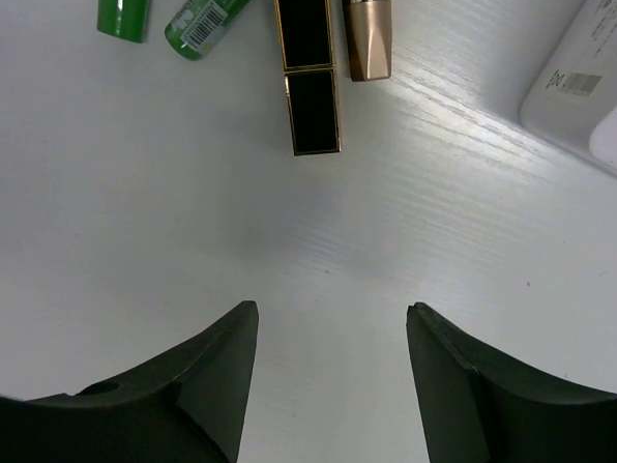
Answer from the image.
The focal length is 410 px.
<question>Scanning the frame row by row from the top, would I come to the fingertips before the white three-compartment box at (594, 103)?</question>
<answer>No.</answer>
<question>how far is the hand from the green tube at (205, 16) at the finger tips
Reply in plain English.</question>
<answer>Close to 0.135 m.</answer>
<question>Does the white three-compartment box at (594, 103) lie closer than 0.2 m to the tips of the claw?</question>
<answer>yes</answer>
